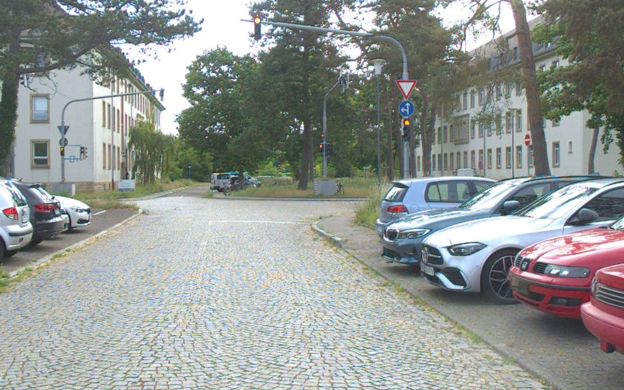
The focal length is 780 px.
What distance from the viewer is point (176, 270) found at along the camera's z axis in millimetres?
12688

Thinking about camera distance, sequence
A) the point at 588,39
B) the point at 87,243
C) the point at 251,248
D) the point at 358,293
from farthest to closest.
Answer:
the point at 87,243, the point at 588,39, the point at 251,248, the point at 358,293

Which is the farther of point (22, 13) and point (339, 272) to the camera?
point (22, 13)

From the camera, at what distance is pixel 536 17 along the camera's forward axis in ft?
54.8

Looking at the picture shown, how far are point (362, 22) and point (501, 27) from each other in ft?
87.3

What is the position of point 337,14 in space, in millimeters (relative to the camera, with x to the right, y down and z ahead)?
(1912, -12696, 57594)

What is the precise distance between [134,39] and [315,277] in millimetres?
21790

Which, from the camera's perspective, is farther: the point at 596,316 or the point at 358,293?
the point at 358,293

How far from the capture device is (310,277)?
1203cm

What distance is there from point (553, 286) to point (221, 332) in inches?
129

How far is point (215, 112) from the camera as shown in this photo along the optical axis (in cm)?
6893

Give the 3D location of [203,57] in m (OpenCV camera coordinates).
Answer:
(-10.06, -12.14, 72.05)

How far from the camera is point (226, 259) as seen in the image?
47.1 ft

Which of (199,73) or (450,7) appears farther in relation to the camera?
(199,73)

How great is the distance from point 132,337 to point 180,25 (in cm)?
2712

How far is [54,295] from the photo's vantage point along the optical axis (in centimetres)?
1041

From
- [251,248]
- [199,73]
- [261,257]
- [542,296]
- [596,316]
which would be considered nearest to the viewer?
[596,316]

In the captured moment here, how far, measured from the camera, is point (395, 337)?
7.65 m

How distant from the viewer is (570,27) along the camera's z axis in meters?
16.7

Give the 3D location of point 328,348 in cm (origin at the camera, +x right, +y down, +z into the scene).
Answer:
(15, 131, 701)

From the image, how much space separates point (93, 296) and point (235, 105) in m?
59.3

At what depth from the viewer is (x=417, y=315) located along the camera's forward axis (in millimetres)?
9029

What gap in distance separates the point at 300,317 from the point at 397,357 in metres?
1.88
